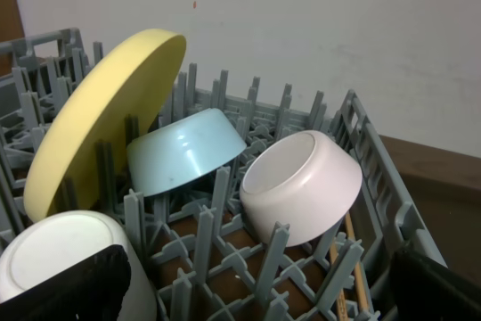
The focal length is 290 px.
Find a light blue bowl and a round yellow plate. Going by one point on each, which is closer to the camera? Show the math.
Light blue bowl: at (187, 148), depth ≈ 23.9 cm
Round yellow plate: at (124, 88), depth ≈ 16.2 cm
Depths: 16.2 < 23.9
Answer: round yellow plate
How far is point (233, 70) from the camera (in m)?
0.58
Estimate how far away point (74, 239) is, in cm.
14.7
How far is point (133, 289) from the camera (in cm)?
15.9
